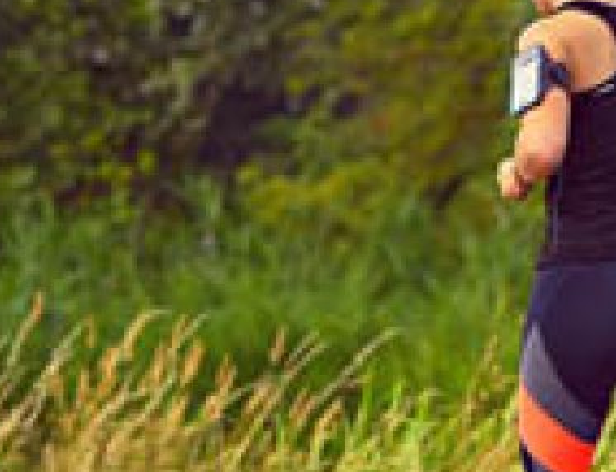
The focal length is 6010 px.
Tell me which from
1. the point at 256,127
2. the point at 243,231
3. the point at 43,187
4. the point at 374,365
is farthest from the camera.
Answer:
the point at 256,127

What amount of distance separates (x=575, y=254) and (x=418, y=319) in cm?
1909

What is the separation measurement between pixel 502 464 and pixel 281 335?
9.50 ft

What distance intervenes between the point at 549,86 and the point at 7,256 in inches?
998

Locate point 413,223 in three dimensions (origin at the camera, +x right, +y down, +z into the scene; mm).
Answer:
(695, -81, 39575)

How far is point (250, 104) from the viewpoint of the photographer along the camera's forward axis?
76515 millimetres

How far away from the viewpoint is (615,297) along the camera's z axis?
12820 mm

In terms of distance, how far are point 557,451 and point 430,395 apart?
11.3 m

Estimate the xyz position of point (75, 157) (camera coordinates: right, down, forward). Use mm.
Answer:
(-1857, -626, 47959)

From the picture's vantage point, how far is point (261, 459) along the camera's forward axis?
2507cm

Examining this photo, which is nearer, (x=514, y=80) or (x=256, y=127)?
(x=514, y=80)

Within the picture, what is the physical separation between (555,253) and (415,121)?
39.7 meters

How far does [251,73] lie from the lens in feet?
144

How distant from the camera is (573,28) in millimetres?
12770

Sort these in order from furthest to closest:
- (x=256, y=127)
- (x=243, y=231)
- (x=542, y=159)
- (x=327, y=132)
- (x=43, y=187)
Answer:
(x=256, y=127) > (x=327, y=132) > (x=43, y=187) > (x=243, y=231) > (x=542, y=159)

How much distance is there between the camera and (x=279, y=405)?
27854mm

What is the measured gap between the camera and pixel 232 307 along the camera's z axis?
3228 centimetres

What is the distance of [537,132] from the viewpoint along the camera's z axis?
1252 cm

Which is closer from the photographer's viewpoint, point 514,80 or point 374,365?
point 514,80

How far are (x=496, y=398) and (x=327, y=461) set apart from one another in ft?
5.96

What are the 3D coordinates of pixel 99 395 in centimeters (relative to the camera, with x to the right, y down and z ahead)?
(-82, 63, 2380)

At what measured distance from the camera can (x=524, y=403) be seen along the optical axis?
1312 cm

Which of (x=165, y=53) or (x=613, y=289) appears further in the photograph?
(x=165, y=53)
